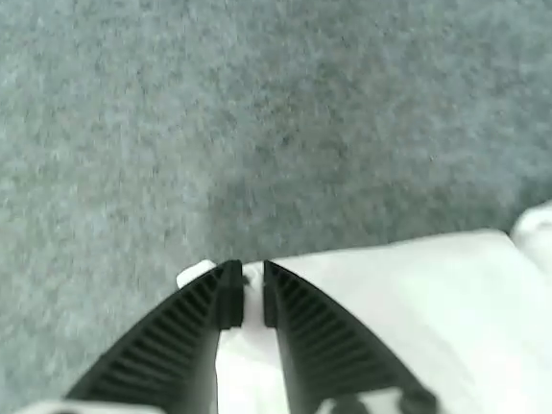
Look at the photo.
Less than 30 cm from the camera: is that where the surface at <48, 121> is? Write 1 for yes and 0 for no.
1
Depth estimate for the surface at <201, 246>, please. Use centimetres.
23.0 cm
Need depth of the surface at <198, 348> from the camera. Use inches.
3.8 in
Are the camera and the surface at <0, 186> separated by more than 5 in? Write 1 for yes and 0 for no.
1
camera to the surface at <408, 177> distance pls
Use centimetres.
22.6 cm
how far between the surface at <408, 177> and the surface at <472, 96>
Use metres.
0.052 m
